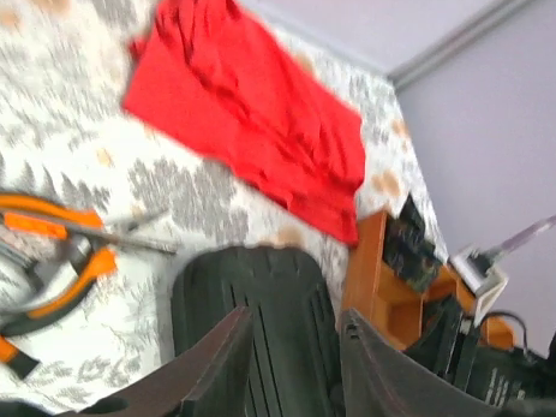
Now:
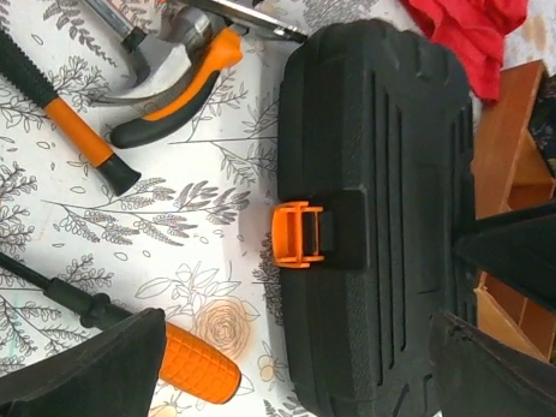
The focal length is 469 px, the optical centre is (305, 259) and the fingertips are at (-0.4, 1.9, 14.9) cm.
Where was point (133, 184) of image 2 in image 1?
[35, 369]
